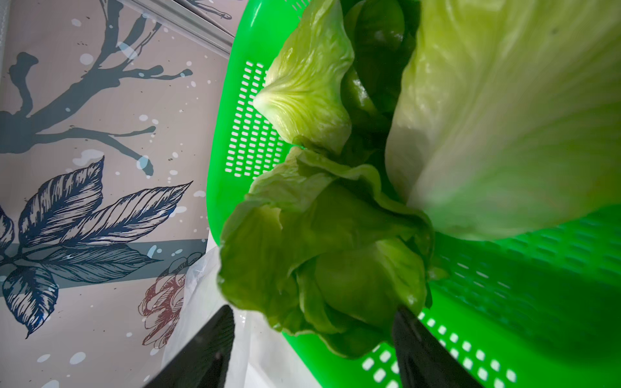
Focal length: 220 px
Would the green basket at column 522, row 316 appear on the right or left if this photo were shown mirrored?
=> Left
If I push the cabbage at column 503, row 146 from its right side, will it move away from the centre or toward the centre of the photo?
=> Toward the centre
